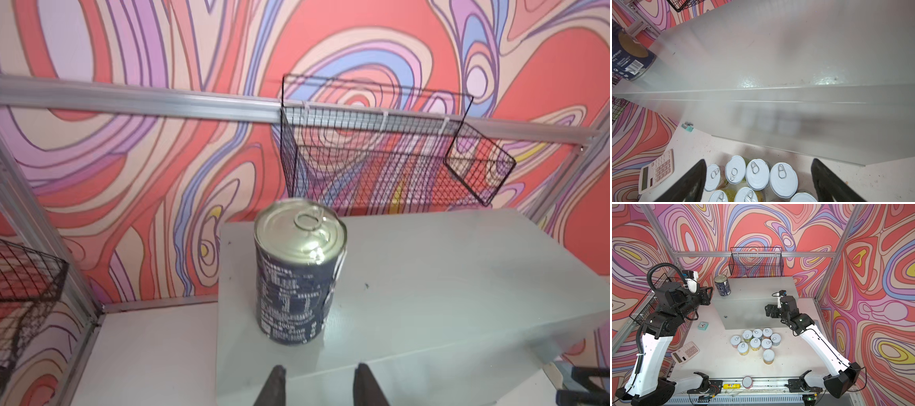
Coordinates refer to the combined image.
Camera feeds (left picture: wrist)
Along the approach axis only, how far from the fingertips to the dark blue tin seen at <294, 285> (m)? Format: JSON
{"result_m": 0.10}
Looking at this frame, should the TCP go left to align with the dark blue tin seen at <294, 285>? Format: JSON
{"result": true}
